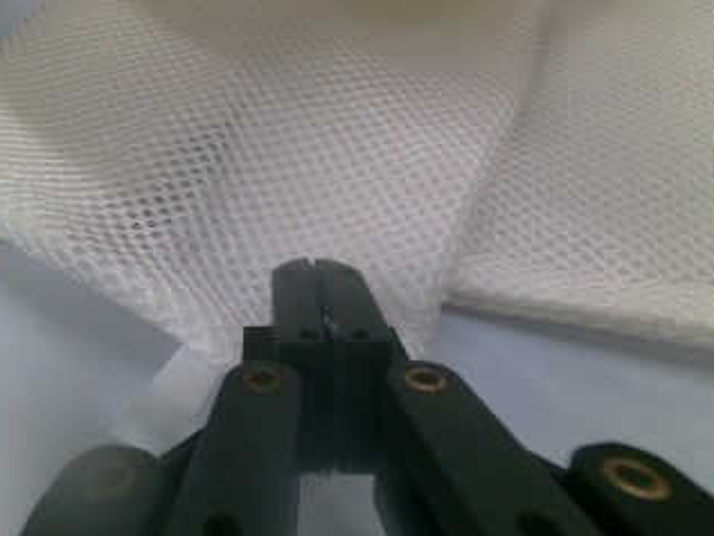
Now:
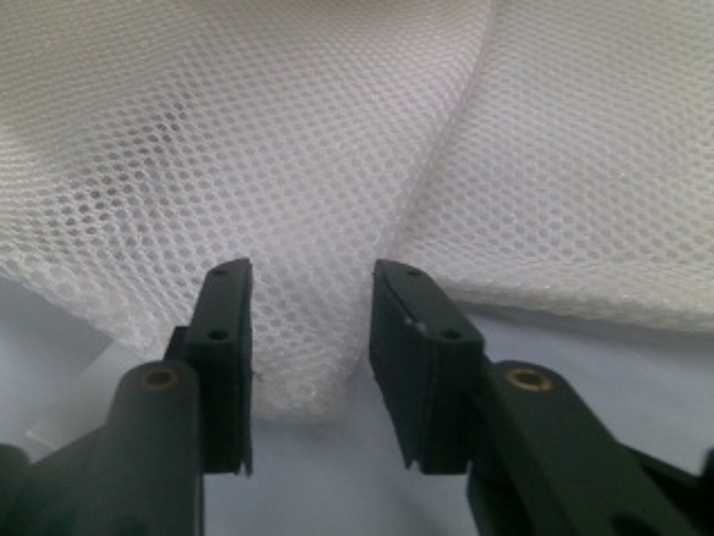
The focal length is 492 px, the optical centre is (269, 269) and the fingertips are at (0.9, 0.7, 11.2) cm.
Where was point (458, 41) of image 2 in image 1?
[508, 59]
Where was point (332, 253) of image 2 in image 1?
[395, 261]
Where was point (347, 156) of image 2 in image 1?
[407, 167]
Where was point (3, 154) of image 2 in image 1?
[64, 157]
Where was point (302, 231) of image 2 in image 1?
[363, 240]
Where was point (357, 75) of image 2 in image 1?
[412, 89]
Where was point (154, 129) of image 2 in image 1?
[213, 137]
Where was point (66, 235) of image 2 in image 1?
[133, 239]
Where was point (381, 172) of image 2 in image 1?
[441, 184]
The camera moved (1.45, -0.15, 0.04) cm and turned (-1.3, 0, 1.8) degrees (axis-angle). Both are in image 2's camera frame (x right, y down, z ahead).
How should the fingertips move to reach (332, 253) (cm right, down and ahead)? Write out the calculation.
Match in image 1: (395, 261)
Lens distortion: small
With the camera's turn undone = (395, 261) rotated by (1.3, 0, -1.8) degrees = (395, 246)
Disparity in x = 395 - 332 = 63 px
Pixels from centre = 395 - 269 = 126 px
Depth = (focal length · move right - pixels from centre · move ahead) / disparity = (492 · 1.45 - 126 · 0.04) / 63 = (713.4 - 5.04) / 63 = 708.36 / 63 = 11.2 cm
Right of the camera = (x - centre x) · depth / focal length = (332 - 269) · 11.2 / 492 = 1.4 cm
Down from the camera = (y - centre y) · depth / focal length = (253 - 269) · 11.2 / 492 = -0.4 cm
Offset = (right, down, depth) - fingertips = (1.4, -0.4, 11.2) - (0.9, 0.7, 11.2) = (0.5, -1.1, 0.0) cm
If I closed now, would that point be between the fingertips? yes
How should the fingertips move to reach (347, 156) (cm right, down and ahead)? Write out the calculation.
Match in image 1: (407, 167)
Lens distortion: small
With the camera's turn undone = (407, 167) rotated by (1.3, 0, -1.8) degrees = (404, 151)
Disparity in x = 404 - 347 = 57 px
Pixels from centre = 404 - 269 = 135 px
Depth = (focal length · move right - pixels from centre · move ahead) / disparity = (492 · 1.45 - 135 · 0.04) / 57 = (713.4 - 5.4) / 57 = 708 / 57 = 12.4 cm
Right of the camera = (x - centre x) · depth / focal length = (347 - 269) · 12.4 / 492 = 2.0 cm
Down from the camera = (y - centre y) · depth / focal length = (156 - 269) · 12.4 / 492 = -2.8 cm
Offset = (right, down, depth) - fingertips = (2.0, -2.8, 12.4) - (0.9, 0.7, 11.2) = (1.1, -3.5, 1.2) cm
If I closed now, would that point be between the fingertips? no
